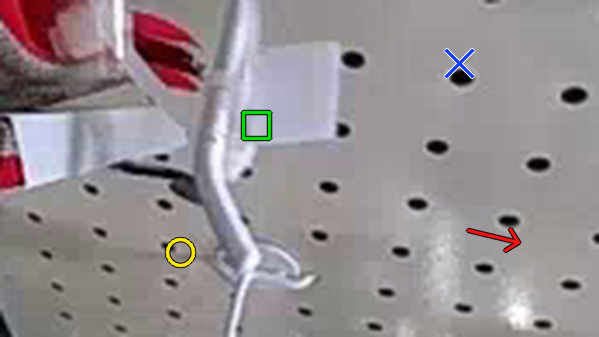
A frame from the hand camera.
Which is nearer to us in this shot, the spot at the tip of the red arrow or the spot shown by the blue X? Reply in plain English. It looks like the spot shown by the blue X is nearer.
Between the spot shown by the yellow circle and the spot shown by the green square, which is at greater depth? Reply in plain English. I'd go with the spot shown by the yellow circle.
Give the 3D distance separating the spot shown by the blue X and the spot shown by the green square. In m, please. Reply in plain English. I'd say 0.105 meters.
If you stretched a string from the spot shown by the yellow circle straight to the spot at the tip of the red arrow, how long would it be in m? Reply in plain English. Straight line: 0.131 meters.
